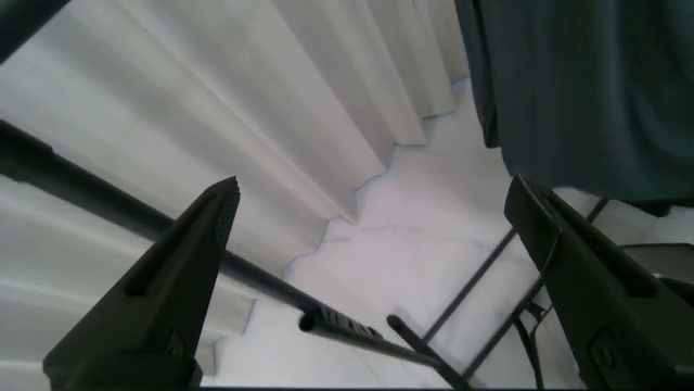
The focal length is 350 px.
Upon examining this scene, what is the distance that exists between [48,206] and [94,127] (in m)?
0.198

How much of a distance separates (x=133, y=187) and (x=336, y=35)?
0.659 m

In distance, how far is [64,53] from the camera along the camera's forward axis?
2.020 feet

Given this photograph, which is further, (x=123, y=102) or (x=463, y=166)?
(x=463, y=166)

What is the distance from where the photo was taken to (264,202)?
1104 mm

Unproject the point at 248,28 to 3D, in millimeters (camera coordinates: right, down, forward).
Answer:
(-221, -394, 808)

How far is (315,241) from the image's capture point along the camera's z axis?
4.383 ft

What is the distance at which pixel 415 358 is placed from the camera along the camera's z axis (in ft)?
2.577

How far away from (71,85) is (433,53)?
98.1 centimetres

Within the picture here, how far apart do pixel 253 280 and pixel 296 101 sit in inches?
29.58

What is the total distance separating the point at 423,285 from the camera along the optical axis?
1.123 metres

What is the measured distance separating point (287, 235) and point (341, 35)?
665 millimetres

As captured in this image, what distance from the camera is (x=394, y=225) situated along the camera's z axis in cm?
126.7

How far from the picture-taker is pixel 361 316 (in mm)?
1164

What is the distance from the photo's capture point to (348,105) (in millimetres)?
1102

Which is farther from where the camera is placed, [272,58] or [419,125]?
[419,125]

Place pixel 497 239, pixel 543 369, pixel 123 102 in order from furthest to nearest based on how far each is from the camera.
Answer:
pixel 497 239, pixel 543 369, pixel 123 102

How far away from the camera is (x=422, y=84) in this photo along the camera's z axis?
124.5 centimetres

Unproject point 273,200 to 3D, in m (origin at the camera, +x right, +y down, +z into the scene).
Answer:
(-0.226, 0.005, 1.132)

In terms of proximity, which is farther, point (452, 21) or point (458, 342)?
point (452, 21)

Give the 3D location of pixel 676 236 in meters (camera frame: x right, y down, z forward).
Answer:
(0.853, 0.095, 0.892)

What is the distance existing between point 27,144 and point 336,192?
1092 millimetres

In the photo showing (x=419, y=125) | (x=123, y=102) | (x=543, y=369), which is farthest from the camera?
(x=419, y=125)
